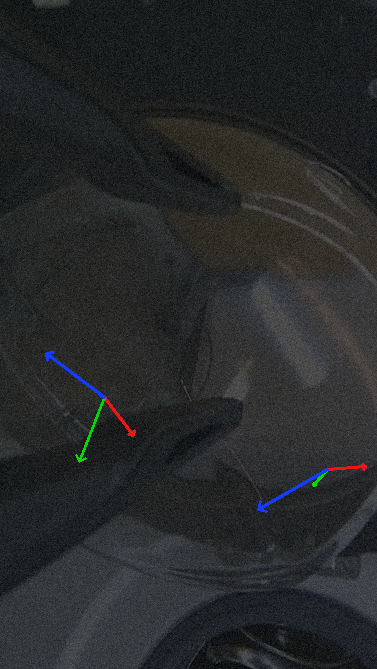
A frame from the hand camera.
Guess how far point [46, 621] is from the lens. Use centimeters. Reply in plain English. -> Approximately 53 centimetres.
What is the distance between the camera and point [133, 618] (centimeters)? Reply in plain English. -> I'd estimate 51 centimetres.
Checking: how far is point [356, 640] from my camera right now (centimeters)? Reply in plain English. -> Estimated at 40 centimetres.
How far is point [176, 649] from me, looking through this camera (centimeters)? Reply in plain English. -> About 48 centimetres from the camera.
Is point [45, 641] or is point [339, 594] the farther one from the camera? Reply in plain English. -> Probably point [45, 641].
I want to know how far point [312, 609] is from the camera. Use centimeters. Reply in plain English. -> 43 centimetres from the camera.
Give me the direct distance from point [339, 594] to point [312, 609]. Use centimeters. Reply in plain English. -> Estimated: 3 centimetres.
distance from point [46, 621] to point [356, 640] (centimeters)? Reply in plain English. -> roughly 33 centimetres
